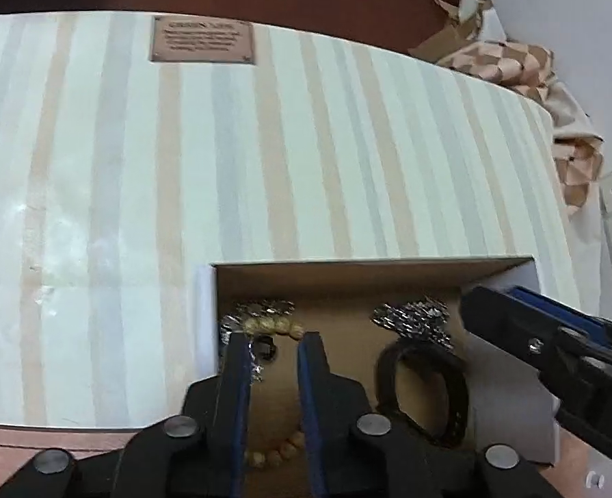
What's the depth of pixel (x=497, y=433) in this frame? Approx. 22.4cm.
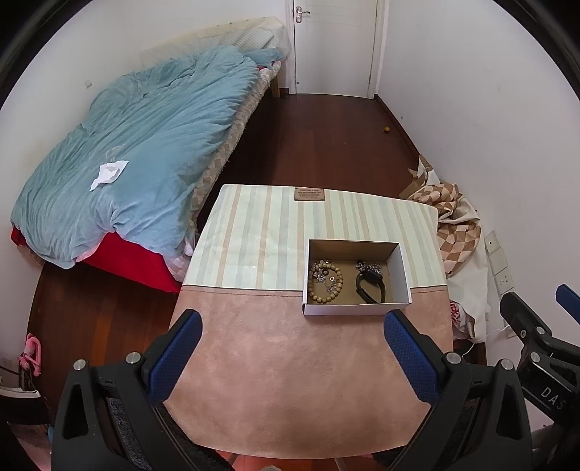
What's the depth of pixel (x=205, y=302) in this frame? Approx. 40.8cm.
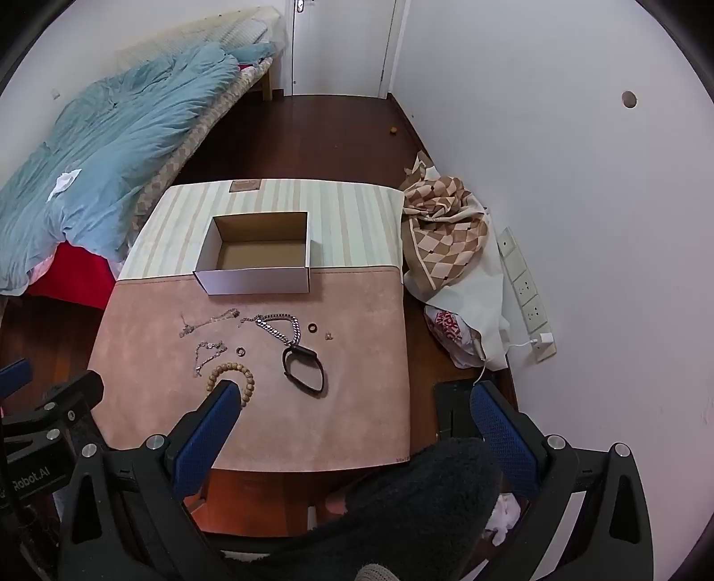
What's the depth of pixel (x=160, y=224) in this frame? Approx. 49.4cm.
